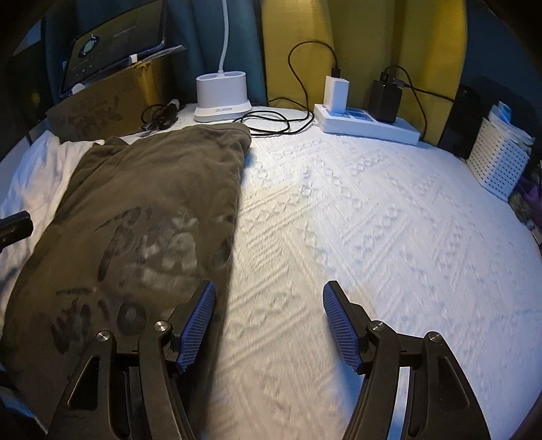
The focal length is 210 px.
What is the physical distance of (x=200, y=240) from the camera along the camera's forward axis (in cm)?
13.8

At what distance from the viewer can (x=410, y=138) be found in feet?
0.894

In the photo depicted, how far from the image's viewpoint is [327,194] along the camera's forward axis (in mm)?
191

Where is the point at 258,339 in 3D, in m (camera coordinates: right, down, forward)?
(-0.006, 0.064, 0.113)

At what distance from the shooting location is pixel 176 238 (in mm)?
137

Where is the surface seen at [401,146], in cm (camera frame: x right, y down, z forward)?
(21.7, -14.1, 27.1)

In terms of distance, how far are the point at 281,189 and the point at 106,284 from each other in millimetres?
169

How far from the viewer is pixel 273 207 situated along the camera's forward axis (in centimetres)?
18.0

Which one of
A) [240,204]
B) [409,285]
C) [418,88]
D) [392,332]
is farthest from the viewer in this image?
[418,88]

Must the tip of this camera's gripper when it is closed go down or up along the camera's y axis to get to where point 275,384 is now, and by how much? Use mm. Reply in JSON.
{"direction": "down", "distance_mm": 50}

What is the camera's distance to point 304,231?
0.164 m

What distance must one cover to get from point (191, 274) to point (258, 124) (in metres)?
0.259

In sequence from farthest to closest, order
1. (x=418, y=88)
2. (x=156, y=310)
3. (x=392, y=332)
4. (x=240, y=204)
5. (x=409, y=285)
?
(x=418, y=88), (x=240, y=204), (x=409, y=285), (x=156, y=310), (x=392, y=332)

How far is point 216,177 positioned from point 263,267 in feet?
0.291

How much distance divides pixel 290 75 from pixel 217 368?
40.9 centimetres

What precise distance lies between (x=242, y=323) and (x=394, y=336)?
87mm

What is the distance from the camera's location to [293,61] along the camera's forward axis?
262 mm

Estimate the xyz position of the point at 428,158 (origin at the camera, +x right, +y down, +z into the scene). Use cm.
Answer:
(26.4, -12.2, 25.6)

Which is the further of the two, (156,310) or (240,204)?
(240,204)

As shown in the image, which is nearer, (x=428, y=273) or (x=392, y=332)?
(x=392, y=332)

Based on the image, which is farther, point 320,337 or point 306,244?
point 306,244

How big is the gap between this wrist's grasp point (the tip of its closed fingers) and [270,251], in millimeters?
32

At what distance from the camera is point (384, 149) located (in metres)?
0.257

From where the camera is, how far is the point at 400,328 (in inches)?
4.36

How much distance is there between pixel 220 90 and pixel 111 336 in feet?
1.242

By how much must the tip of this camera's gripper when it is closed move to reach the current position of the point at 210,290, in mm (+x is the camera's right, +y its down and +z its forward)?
(-34, -4, -20)

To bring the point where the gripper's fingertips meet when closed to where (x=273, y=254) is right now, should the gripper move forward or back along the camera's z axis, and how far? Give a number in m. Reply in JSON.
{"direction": "forward", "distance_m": 0.022}
